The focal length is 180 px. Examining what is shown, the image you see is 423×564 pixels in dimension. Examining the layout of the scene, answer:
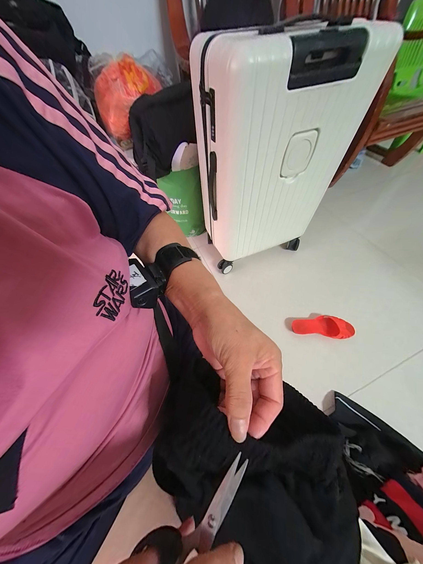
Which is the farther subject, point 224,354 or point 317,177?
point 317,177

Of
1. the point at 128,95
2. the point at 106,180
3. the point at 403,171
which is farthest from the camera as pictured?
the point at 403,171

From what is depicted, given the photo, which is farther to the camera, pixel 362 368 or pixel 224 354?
pixel 362 368

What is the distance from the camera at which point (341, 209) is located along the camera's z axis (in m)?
1.113

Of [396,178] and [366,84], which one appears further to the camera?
[396,178]

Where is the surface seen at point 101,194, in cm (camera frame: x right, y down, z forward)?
(-10.4, -8.3, 16.9)

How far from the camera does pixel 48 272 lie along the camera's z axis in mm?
124

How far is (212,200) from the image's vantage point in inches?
23.75

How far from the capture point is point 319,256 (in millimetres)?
840

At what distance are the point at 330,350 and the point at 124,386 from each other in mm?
673

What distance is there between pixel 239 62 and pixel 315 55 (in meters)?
0.176

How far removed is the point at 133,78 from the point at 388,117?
119.0cm

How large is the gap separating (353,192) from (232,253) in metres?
0.955

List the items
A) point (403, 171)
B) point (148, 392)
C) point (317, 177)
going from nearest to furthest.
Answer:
1. point (148, 392)
2. point (317, 177)
3. point (403, 171)

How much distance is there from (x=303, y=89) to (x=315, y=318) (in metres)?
0.645

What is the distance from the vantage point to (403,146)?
118.7cm

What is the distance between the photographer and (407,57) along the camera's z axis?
1.161 m

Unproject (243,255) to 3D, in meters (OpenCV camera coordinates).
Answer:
(0.134, -0.109, 0.741)

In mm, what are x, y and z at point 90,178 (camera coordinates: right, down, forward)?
(-105, -90, 155)

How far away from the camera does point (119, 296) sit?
17.7 centimetres

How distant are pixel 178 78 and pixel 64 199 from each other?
1257 millimetres

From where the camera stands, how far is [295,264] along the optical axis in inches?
32.76

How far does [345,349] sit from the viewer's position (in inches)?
24.35
